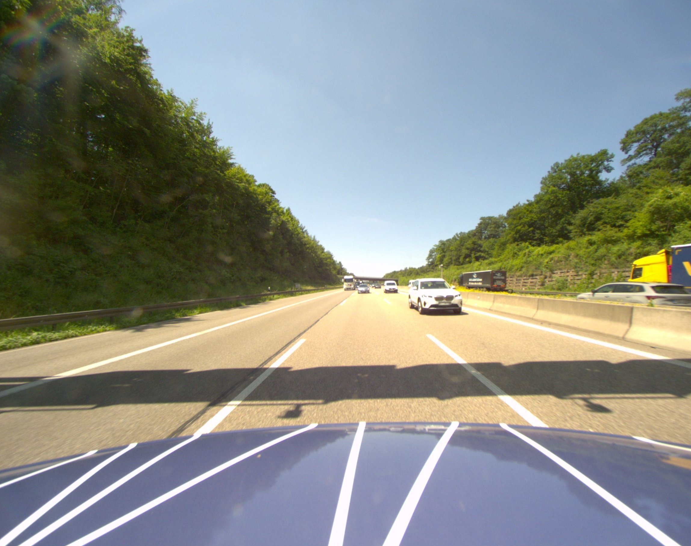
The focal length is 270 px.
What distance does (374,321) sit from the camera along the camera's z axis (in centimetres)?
1118

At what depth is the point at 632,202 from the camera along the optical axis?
5205 cm

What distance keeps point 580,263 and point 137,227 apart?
2031 inches

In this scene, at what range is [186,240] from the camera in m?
30.7

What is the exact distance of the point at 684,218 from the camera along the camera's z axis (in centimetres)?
2447

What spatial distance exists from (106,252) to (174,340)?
51.1 feet

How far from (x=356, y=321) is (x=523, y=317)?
21.7 feet

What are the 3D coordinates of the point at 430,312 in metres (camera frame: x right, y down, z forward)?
(4.38, 2.07, 13.78)

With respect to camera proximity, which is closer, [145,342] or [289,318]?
[145,342]

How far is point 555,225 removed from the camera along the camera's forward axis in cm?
6774

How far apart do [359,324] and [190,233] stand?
2609 cm

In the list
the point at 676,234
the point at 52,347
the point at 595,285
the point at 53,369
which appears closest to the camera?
the point at 53,369

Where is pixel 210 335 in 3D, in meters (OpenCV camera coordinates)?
(-4.55, 2.14, 9.57)

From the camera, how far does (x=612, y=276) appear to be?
30.7 meters

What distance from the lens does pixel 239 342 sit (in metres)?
8.31

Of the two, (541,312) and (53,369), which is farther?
(541,312)

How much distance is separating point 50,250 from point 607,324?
75.8 feet

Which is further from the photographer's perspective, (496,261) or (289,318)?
(496,261)

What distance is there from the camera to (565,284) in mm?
37851

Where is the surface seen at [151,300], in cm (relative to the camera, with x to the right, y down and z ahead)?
(-1150, 170, 1710)

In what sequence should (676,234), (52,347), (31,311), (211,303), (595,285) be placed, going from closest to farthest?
(52,347) < (31,311) < (211,303) < (676,234) < (595,285)

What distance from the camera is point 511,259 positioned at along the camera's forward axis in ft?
185

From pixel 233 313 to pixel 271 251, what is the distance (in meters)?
39.0
